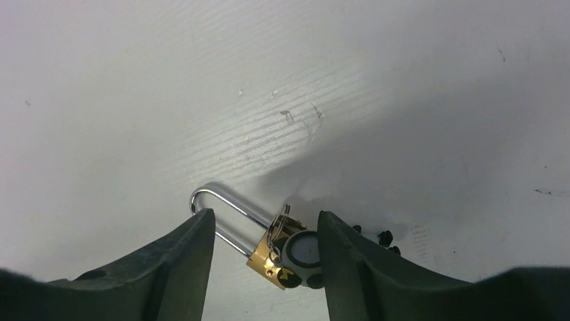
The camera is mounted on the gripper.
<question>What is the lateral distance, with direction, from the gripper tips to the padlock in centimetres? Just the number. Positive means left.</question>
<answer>-0.9</answer>
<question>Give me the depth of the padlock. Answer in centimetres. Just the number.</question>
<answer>16.3</answer>
